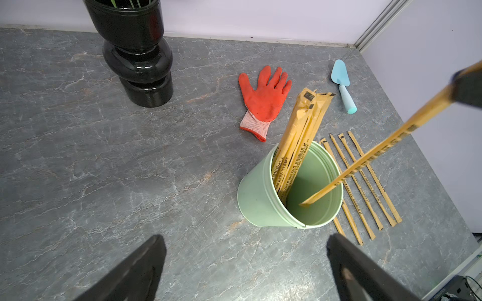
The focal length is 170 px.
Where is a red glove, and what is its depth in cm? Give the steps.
Pixel: (263, 100)
Edges: (241, 90), (280, 109)
Span in pixels = sqrt((280 - 241)^2 + (109 - 90)^2) = 43 px
Actual span ≈ 10.9 cm
Depth = focal length * actual span / span in pixels = 170 * 10.9 / 43 = 43.1 cm
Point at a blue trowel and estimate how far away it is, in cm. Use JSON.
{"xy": [340, 78], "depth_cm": 55.4}
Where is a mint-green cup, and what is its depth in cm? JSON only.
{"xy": [263, 210], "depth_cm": 22.4}
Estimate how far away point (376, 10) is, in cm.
61.0
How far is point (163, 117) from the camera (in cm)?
35.4
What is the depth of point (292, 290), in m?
0.299
